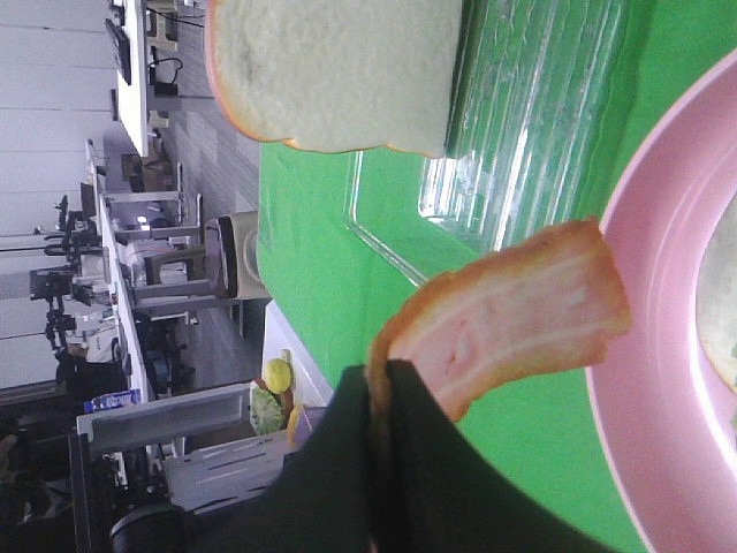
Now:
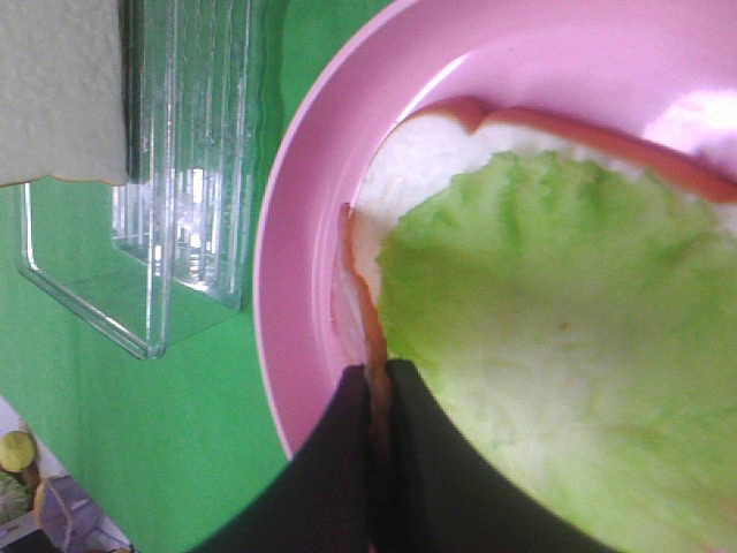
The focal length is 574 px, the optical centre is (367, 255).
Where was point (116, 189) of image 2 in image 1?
[432, 162]
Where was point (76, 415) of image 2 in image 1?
[357, 357]
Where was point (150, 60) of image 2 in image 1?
[488, 41]
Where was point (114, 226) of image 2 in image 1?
[424, 199]
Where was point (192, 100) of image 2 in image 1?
[528, 81]
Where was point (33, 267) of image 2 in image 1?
[356, 224]
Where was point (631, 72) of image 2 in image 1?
out of view
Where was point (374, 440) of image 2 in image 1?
on the gripper
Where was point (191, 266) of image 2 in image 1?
[496, 241]
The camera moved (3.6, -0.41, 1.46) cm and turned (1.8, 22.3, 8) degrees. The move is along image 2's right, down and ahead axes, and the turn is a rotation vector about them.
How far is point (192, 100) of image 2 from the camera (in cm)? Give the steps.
Match in image 1: (528, 81)
Lens distortion: small
Without the rotation = (528, 81) rotated by (-1.8, -22.3, -8) degrees = (277, 100)
Shift in x = 277 - 192 = 85 px
Pixels from centre = 277 - 367 = -90 px
Depth = (focal length * move right - pixels from centre * move ahead) / shift = (574 * 3.6 - (-90) * 1.46) / 85 = (2066.4 - (-131.4)) / 85 = 2197.8 / 85 = 25.9 cm
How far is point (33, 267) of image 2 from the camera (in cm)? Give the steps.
Match in image 1: (356, 224)
Lens distortion: small
Without the rotation = (356, 224) rotated by (-1.8, -22.3, -8) degrees = (116, 259)
Shift in x = 116 - 33 = 83 px
Pixels from centre = 116 - 367 = -251 px
Depth = (focal length * move right - pixels from centre * move ahead) / shift = (574 * 3.6 - (-251) * 1.46) / 83 = (2066.4 - (-366.46)) / 83 = 2432.86 / 83 = 29.3 cm
